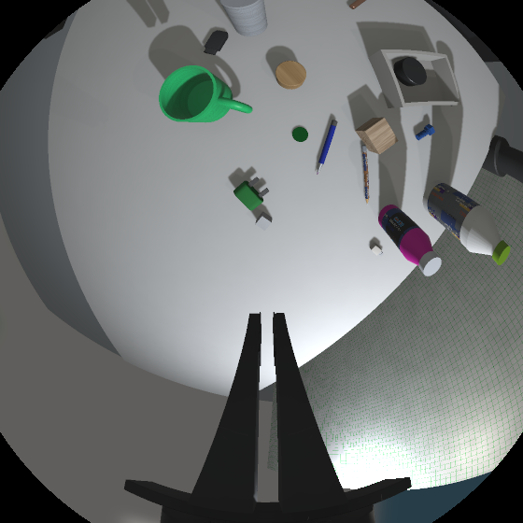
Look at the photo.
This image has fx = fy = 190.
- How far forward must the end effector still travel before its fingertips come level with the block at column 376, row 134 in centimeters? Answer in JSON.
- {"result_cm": 14.3}
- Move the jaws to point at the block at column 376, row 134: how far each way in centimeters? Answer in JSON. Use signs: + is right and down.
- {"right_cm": 13.9, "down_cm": -14.8}
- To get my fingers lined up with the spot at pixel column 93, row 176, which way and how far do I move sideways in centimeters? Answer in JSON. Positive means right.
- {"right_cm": -34.8}
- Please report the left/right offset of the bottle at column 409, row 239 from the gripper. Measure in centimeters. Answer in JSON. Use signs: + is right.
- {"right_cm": 18.8}
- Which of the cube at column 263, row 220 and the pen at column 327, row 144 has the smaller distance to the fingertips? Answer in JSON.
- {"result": "cube"}
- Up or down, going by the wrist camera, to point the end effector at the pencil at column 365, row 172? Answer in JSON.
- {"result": "up"}
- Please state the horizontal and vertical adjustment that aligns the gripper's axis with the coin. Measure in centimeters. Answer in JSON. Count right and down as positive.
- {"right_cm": 4.7, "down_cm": -13.7}
